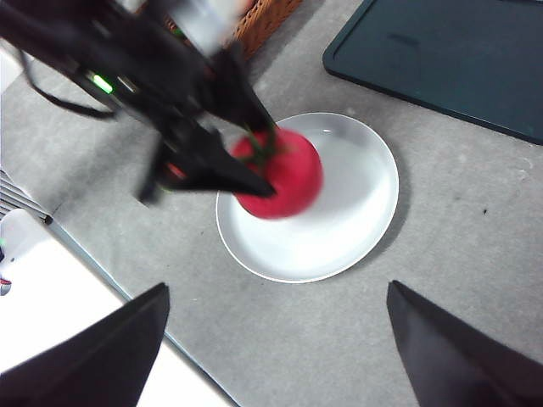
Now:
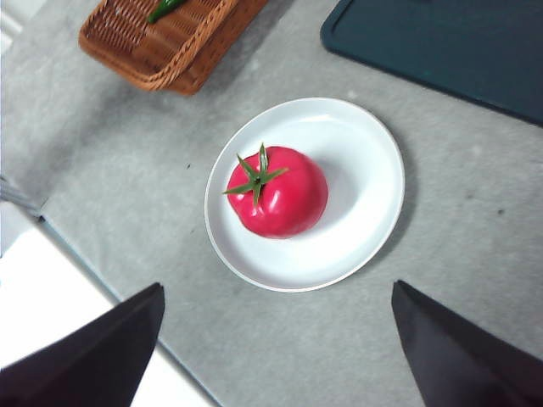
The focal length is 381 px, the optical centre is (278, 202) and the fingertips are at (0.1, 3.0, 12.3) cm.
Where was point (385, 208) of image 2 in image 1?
[382, 208]
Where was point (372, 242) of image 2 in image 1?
[370, 238]
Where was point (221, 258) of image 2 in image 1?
[230, 253]
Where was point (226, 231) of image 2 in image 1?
[235, 230]
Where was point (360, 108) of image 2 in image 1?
[358, 121]
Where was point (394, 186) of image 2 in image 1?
[390, 189]
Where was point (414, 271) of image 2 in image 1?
[409, 264]
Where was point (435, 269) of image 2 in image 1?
[428, 262]
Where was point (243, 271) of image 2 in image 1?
[250, 265]
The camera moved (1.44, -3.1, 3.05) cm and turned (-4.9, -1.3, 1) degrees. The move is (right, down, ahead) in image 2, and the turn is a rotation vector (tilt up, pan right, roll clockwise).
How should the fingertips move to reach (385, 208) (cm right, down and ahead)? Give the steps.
In image 1: (382, 208)
Lens distortion: small
With the camera's turn undone = (382, 208) rotated by (4.9, 1.3, -1) degrees = (391, 173)
Disparity in y = 173 − 208 = -35 px
Pixels from centre = 173 − 202 = -29 px
Depth = (focal length × move down − pixels from centre × move ahead) / disparity = (381 × (-3.1) − (-29) × 3.05) / (-35) = (-1181.1 − (-88.45)) / (-35) = -1092.65 / (-35) = 31.2 cm
Right of the camera = (x − centre x) × depth / focal length = (385 − 278) × 31.2 / 381 = 8.8 cm
Down from the camera = (y − centre y) × depth / focal length = (208 − 202) × 31.2 / 381 = 0.5 cm
From the fingertips = (right, down, depth) − fingertips = (8.8, 0.5, 31.2) − (0.1, 3.0, 12.3) = (8.7, -2.5, 18.9) cm
Between the fingers? no
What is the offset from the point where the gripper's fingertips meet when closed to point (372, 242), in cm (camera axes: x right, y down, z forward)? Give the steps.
In image 1: (370, 238)
Lens distortion: small
With the camera's turn undone = (370, 238) rotated by (4.9, 1.3, -1) degrees = (379, 204)
Disparity in y = 204 − 242 = -38 px
Pixels from centre = 204 − 202 = 2 px
Depth = (focal length × move down − pixels from centre × move ahead) / disparity = (381 × (-3.1) − 2 × 3.05) / (-38) = (-1181.1 − 6.1) / (-38) = -1187.2 / (-38) = 31.2 cm
Right of the camera = (x − centre x) × depth / focal length = (372 − 278) × 31.2 / 381 = 7.7 cm
Down from the camera = (y − centre y) × depth / focal length = (242 − 202) × 31.2 / 381 = 3.3 cm
From the fingertips = (right, down, depth) − fingertips = (7.7, 3.3, 31.2) − (0.1, 3.0, 12.3) = (7.6, 0.3, 18.9) cm
Between the fingers? no
